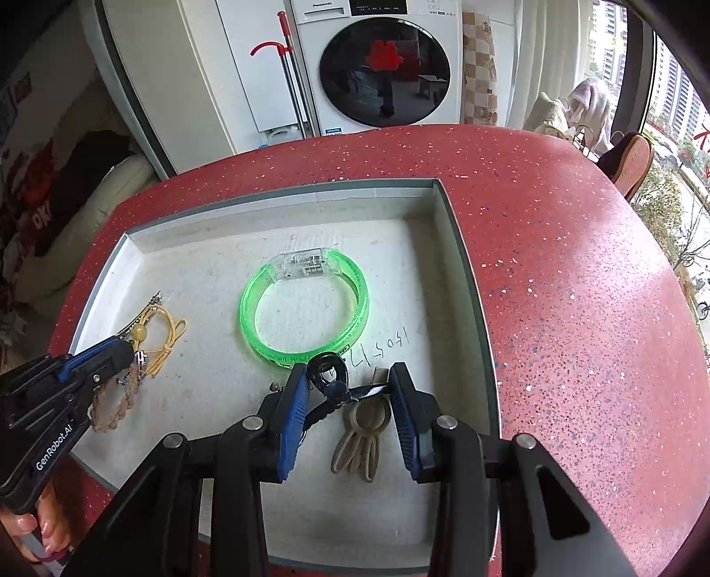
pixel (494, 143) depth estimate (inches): 9.9
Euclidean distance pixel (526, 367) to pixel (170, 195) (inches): 16.5
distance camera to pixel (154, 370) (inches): 5.9
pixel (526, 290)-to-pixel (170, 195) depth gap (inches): 5.5
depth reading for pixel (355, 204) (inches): 7.3
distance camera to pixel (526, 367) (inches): 5.0
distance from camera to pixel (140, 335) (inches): 6.4
